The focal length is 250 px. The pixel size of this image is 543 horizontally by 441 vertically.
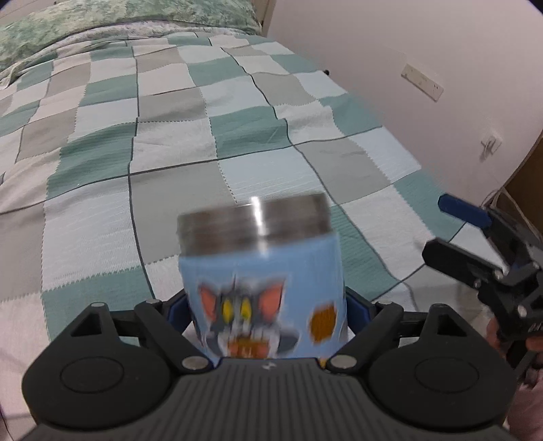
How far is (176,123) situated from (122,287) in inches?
8.53

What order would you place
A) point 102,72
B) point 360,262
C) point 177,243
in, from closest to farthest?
1. point 177,243
2. point 360,262
3. point 102,72

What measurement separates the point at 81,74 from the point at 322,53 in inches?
63.50

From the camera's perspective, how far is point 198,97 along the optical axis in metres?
0.339

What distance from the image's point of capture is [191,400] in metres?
0.046

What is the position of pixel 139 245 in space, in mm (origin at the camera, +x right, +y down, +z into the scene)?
(-112, 17, 194)

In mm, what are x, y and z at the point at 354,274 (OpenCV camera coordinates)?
(76, 44, 220)

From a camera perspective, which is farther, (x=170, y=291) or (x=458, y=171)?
(x=458, y=171)

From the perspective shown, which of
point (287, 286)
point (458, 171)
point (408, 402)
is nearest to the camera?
point (408, 402)

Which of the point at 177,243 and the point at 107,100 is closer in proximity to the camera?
the point at 177,243

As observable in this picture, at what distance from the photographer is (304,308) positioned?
3.66 inches

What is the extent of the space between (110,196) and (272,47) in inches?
22.63

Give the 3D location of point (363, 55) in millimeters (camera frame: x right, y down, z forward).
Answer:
(557, -1033, 1208)

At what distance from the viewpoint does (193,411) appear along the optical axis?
0.043 metres

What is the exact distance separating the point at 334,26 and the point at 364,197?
65.18 inches

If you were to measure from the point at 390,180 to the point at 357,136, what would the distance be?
9.3cm

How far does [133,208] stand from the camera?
21.2 cm

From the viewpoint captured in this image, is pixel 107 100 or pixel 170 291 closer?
pixel 170 291

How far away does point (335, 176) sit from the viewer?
0.957 feet

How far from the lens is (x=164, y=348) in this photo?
6.3 centimetres

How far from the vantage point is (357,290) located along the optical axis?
21.1 centimetres

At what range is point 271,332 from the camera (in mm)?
91

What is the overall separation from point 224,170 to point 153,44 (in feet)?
1.541
